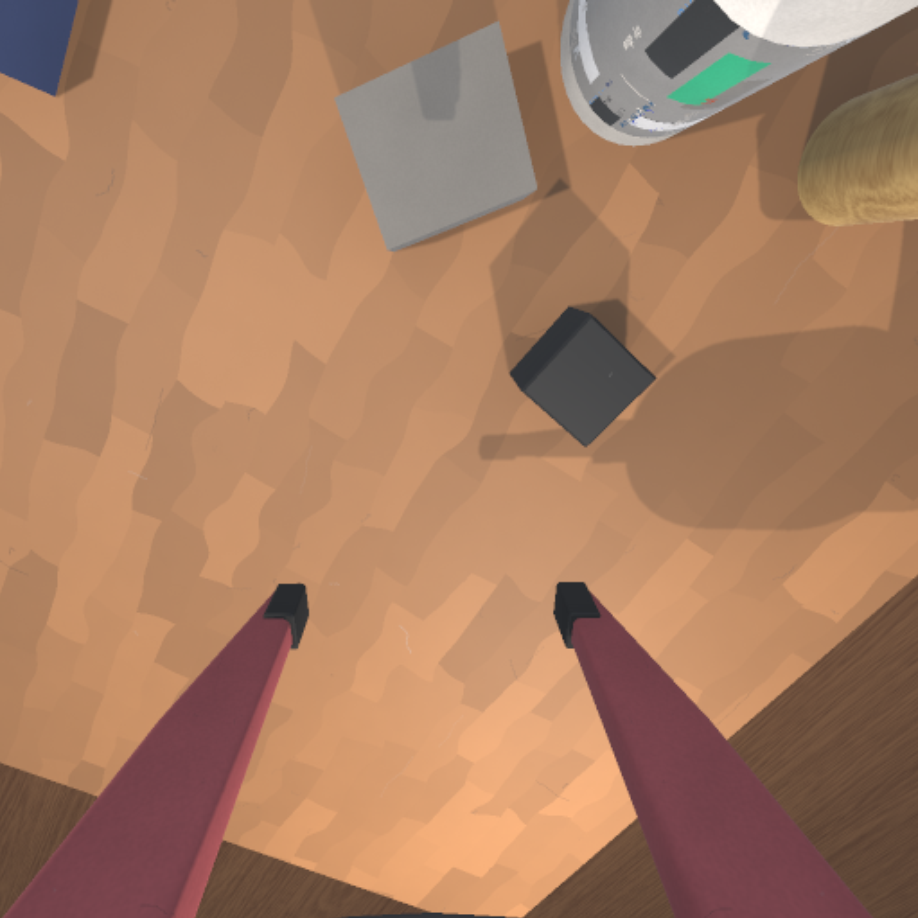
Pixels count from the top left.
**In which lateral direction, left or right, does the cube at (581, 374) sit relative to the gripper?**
right

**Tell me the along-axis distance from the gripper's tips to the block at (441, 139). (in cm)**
8.7

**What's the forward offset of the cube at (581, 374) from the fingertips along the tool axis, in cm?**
8.5

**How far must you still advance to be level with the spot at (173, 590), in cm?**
12.5

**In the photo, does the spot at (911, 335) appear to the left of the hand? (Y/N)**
N.

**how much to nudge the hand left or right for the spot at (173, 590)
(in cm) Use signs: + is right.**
-14.4

